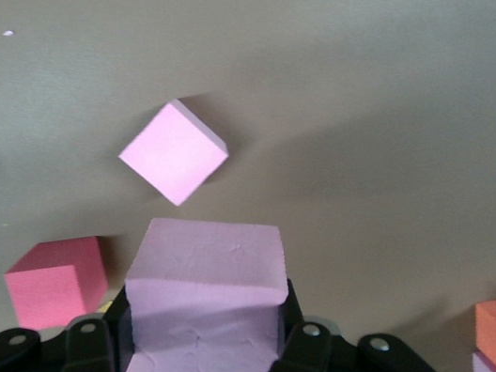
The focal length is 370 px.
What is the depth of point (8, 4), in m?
0.308
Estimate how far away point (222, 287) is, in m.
0.129
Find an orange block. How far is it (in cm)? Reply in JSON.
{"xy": [493, 341], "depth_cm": 39.2}
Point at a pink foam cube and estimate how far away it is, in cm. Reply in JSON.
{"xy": [207, 282], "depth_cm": 12.9}
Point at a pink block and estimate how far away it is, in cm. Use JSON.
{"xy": [176, 153], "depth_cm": 28.7}
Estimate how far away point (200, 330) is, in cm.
13.4
